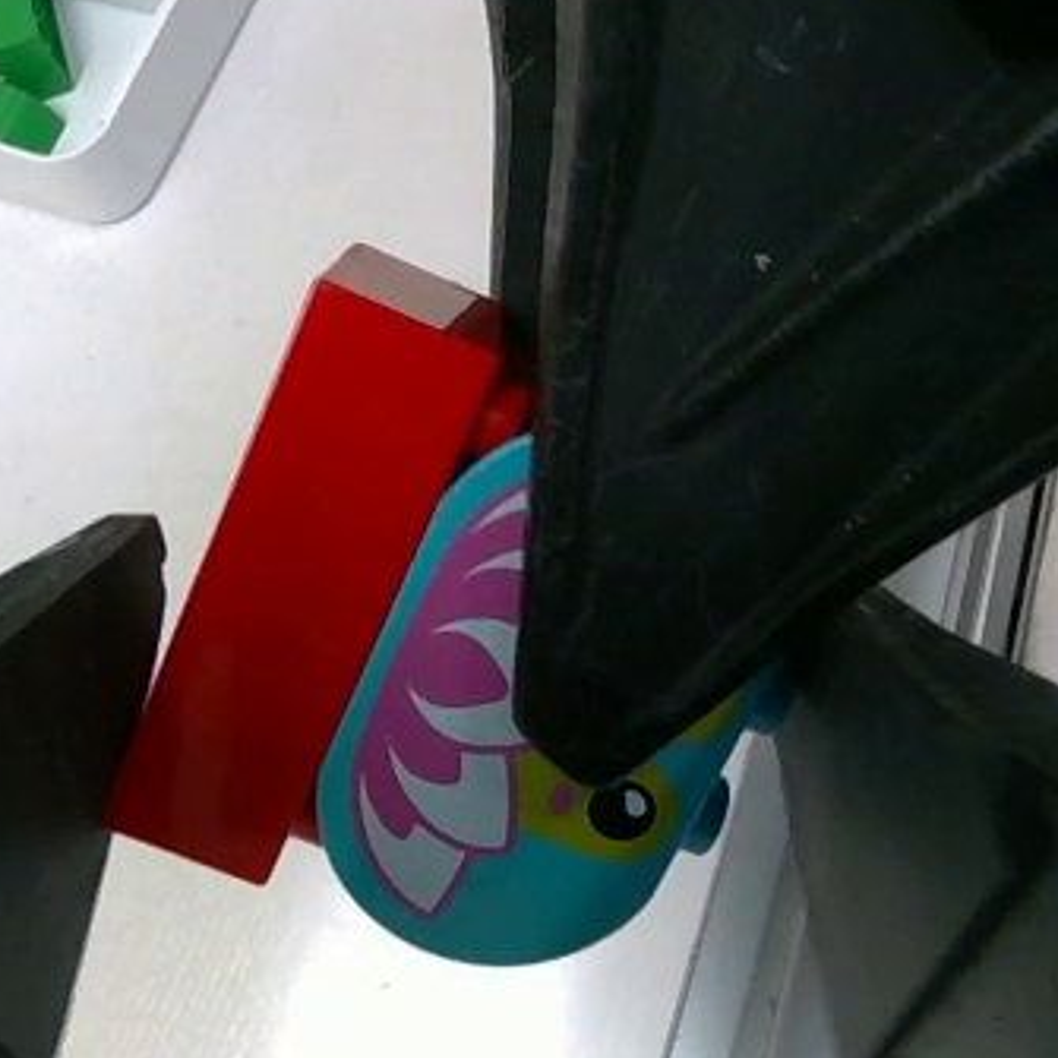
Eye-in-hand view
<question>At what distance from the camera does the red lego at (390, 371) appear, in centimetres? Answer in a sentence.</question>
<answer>Relative to the camera, the red lego at (390, 371) sits at a depth of 11.5 cm.</answer>
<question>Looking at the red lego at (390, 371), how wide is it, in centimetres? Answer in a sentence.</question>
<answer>To fit around the red lego at (390, 371), the fingers should spread 1.8 cm.</answer>
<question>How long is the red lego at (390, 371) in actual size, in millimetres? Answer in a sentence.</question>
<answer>In real life, the red lego at (390, 371) is about 64 mm long.</answer>
